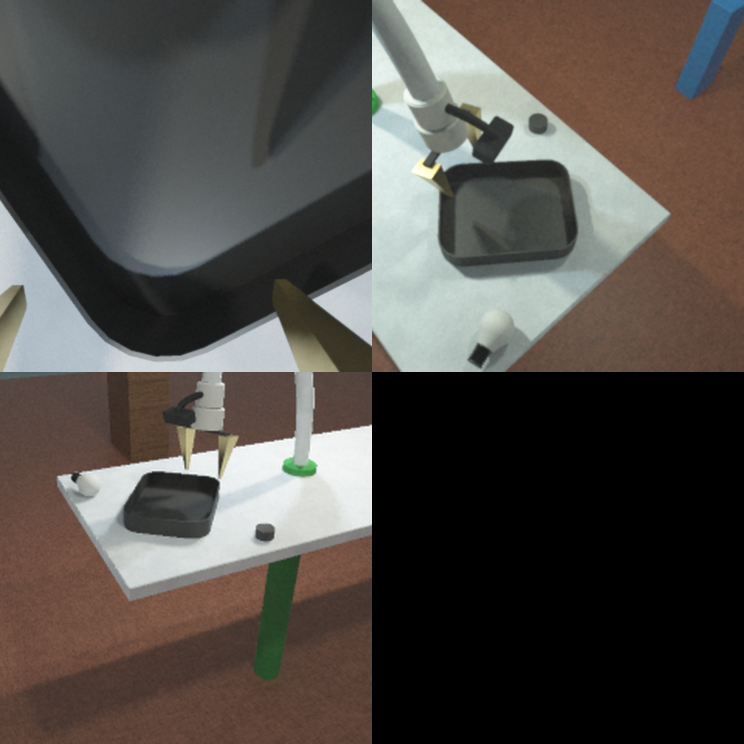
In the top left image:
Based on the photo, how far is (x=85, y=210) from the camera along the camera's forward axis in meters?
0.19

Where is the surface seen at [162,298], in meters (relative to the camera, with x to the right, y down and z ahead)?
(-0.013, 0.060, 0.204)

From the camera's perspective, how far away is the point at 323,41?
0.18m

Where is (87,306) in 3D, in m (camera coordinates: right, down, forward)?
(-0.045, 0.055, 0.171)

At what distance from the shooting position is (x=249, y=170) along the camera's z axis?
0.626 feet

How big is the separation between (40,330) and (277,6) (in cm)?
20.6

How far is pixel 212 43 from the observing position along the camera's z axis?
0.587 ft

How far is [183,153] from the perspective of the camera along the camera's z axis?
0.619 feet

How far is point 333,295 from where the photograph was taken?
0.21 m

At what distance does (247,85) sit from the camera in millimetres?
183

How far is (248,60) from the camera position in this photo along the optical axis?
18.1 centimetres

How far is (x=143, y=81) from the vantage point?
7.14 inches

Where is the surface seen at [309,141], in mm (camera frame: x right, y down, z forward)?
(58, -21, 189)

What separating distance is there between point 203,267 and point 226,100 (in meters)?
0.09
